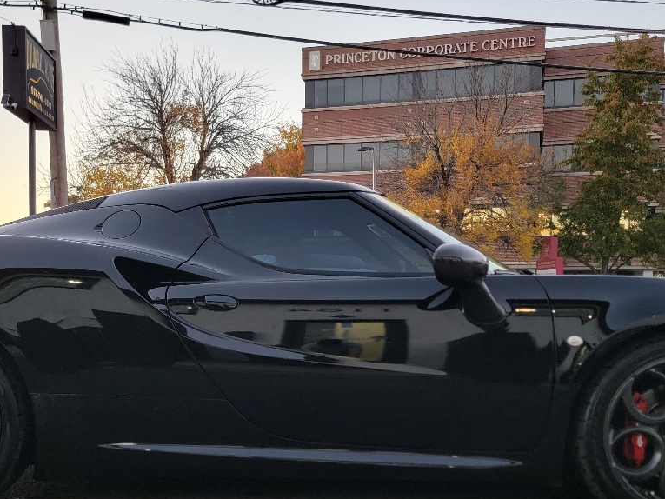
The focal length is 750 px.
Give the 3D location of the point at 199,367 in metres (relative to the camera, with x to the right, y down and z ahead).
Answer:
(-0.47, 0.41, 2.57)

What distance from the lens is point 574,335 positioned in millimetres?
2588

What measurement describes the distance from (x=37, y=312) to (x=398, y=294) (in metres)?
1.28

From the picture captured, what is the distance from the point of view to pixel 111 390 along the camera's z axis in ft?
8.47

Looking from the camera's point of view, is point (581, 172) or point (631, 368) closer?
point (631, 368)

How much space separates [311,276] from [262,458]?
26.5 inches

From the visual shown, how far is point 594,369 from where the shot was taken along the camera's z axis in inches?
102

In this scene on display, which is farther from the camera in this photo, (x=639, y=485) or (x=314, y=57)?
(x=314, y=57)

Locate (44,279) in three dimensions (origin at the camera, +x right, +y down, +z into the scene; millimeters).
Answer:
(-1032, 108, 2637)

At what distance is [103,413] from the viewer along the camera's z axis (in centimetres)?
258

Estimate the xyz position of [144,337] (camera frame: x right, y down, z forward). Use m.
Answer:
(-0.66, 0.31, 2.59)

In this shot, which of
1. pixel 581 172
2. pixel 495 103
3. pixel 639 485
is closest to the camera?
pixel 639 485

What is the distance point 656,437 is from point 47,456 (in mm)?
2138

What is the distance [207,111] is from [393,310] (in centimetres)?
3120

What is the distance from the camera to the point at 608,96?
38444 millimetres

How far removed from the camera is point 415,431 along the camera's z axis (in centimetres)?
255

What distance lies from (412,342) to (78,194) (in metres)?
32.0

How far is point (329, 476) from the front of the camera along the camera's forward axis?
259cm

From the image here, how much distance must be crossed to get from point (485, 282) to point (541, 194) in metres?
31.3

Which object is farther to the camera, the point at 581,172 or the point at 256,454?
the point at 581,172

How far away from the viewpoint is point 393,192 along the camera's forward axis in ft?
112

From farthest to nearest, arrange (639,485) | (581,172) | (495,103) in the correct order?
(581,172)
(495,103)
(639,485)

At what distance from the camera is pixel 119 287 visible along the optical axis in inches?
104
